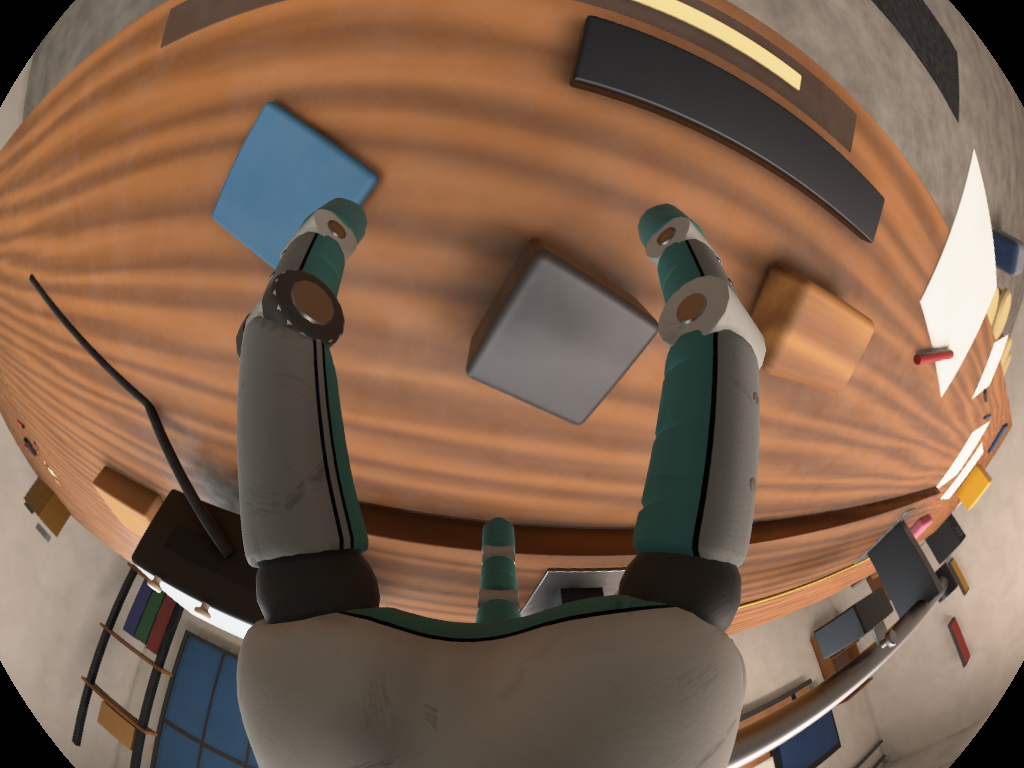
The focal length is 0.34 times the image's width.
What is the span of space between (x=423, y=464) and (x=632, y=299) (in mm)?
236

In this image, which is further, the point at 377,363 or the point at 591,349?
the point at 377,363

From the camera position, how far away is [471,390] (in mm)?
276

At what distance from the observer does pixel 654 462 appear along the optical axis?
5.1 centimetres

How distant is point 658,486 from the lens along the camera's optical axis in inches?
1.85

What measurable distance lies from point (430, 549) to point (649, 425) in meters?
0.26

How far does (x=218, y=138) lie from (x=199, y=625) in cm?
478.7

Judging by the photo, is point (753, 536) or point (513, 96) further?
point (753, 536)

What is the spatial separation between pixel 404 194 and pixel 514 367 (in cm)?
13.1

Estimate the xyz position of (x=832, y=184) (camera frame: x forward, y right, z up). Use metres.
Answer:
(0.157, 0.247, 0.154)

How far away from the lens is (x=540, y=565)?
14.34 inches

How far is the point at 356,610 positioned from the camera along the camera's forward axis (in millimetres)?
34

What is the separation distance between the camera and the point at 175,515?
276 mm

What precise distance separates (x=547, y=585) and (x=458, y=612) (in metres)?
0.17

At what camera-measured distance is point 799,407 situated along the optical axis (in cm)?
30.0

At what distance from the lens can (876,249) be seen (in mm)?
194

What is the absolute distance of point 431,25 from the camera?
0.13 m

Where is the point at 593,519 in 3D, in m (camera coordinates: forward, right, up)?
(0.381, 0.095, -0.158)

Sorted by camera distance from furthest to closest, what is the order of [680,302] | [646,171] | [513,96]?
[646,171], [513,96], [680,302]

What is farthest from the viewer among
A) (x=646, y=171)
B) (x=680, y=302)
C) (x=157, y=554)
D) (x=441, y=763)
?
(x=157, y=554)

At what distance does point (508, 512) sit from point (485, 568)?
0.713 ft

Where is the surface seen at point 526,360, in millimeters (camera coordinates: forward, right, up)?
(205, 8, 14)

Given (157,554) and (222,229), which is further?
(157,554)
